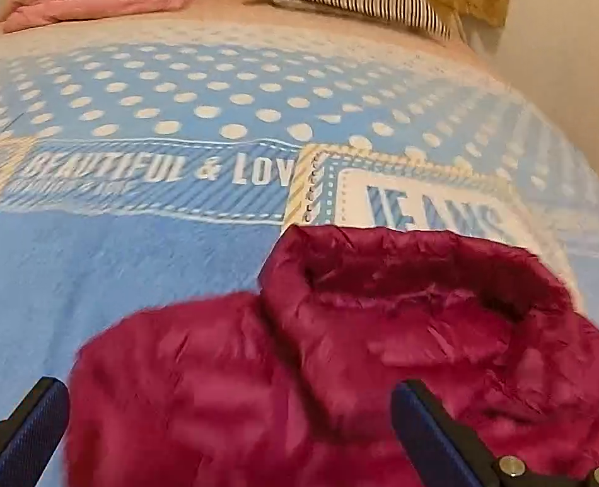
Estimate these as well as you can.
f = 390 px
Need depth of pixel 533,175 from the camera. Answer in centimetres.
The depth is 50.4cm.
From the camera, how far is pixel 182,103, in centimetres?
That's 44.9cm.
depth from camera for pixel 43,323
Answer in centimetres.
It's roughly 20.5cm from the lens.
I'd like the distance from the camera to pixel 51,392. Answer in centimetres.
Looks like 8.0cm.
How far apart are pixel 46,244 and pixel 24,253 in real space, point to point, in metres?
Estimated: 0.019m.
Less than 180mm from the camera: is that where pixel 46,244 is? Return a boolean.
False
